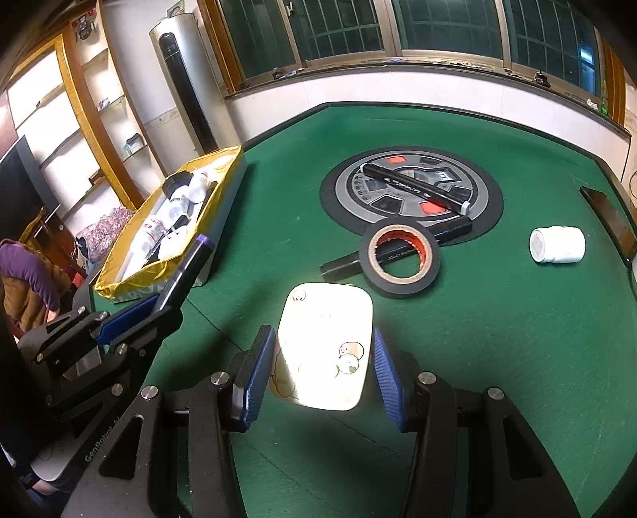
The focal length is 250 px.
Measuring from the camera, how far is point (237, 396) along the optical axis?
0.07 meters

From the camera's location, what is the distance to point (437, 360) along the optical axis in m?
0.13

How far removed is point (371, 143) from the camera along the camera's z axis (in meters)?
0.36

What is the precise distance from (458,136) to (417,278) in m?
0.35

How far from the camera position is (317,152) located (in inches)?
14.99

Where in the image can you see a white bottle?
[557,244]

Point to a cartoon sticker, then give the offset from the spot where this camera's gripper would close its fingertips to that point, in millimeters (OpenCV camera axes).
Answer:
[327,339], offset (2, -6, -22)

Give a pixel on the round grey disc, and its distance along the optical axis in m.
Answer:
(358, 187), 0.276 m

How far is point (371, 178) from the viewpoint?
0.931 ft

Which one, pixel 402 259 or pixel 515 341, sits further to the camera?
pixel 402 259

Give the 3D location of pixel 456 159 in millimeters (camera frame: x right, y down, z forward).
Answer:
(192, -156, 282)

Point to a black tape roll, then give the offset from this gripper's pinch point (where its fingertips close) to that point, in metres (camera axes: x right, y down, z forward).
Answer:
(400, 261), offset (0.063, -0.044, 0.062)

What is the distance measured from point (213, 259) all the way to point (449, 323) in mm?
233

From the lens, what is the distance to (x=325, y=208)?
0.26 meters

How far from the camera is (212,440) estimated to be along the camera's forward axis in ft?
0.16

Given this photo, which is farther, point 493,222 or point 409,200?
point 409,200

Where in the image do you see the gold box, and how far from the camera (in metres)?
(135, 287), 0.214 metres

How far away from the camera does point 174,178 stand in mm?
339

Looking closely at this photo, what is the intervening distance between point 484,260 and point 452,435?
0.552 feet

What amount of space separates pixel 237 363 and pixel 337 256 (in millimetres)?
143

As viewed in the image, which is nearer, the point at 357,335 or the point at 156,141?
the point at 357,335

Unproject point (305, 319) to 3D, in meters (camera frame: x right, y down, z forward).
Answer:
(-0.007, 0.023, 0.113)
